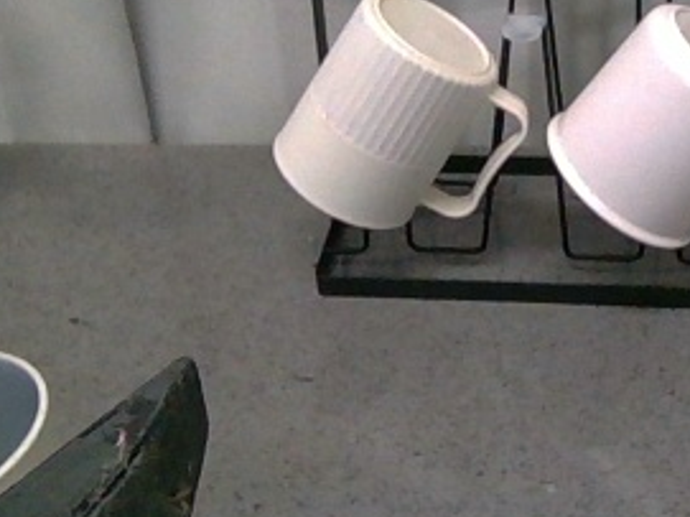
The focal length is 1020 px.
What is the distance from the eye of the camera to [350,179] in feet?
1.642

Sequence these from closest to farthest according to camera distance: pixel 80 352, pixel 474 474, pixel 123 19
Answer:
pixel 474 474 → pixel 80 352 → pixel 123 19

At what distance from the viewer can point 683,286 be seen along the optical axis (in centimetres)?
54.0

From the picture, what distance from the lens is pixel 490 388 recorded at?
19.73 inches

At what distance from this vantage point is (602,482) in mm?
446

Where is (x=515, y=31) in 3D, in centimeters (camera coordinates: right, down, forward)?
(8.3, -11.0, 48.1)

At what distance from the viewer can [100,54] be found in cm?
69.9

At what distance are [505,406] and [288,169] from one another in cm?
15.8

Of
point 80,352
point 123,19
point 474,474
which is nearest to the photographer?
point 474,474

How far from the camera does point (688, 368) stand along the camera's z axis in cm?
49.6

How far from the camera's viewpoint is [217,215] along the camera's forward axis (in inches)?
25.68

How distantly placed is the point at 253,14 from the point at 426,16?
0.194 meters

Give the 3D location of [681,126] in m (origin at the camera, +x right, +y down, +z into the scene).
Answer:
(0.152, -0.059, 0.440)

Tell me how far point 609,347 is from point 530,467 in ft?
0.296

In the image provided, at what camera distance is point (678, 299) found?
1.744ft

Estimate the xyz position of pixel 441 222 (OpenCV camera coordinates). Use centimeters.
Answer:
(5.9, -2.1, 60.7)

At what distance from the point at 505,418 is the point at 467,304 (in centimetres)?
8.9

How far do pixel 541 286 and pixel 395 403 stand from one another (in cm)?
10.6

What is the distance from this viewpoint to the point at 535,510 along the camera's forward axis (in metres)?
0.438

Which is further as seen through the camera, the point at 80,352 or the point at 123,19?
the point at 123,19

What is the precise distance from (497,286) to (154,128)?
0.314m
